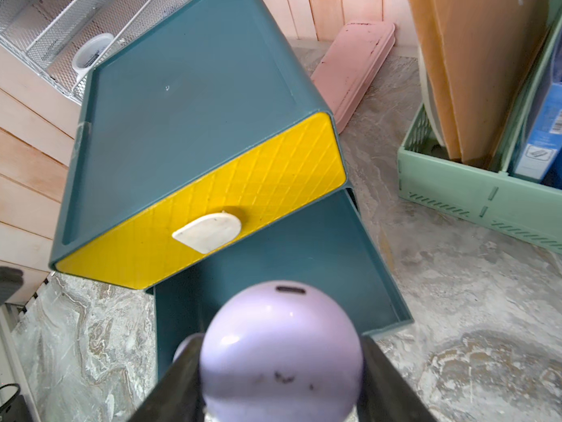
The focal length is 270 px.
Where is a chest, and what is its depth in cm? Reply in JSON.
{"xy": [184, 95], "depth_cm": 20.0}
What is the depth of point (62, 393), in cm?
39.2
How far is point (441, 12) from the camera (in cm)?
16.0
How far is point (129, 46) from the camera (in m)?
0.27
